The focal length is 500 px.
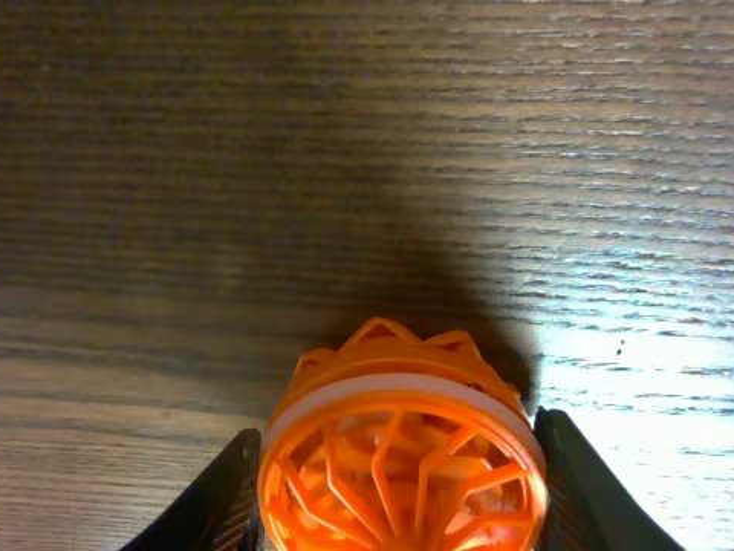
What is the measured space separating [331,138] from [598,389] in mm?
72

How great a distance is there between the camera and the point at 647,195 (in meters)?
0.085

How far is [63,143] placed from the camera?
0.087 metres

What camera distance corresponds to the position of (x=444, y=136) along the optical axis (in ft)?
0.273

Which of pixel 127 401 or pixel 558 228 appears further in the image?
pixel 127 401

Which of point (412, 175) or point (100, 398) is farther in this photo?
point (100, 398)

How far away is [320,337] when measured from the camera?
0.099 metres

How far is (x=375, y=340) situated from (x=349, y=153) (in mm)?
34

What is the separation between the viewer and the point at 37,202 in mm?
91

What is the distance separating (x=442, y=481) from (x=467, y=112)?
5.9cm

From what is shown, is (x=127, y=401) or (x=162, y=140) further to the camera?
(x=127, y=401)

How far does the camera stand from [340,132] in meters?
0.084

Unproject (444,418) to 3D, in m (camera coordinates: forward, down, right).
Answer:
(0.079, 0.023, 0.012)

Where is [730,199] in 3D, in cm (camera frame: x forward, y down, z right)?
(8.4, -1.3, 6.2)

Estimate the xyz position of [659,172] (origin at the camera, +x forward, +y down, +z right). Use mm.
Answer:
(84, -18, 50)

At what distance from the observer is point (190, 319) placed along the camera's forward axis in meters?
0.099

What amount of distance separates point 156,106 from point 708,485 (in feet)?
0.448

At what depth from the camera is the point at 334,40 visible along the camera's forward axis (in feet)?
0.256

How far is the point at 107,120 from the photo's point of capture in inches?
3.34

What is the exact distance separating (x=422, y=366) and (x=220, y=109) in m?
0.055

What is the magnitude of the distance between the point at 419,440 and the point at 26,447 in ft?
0.317
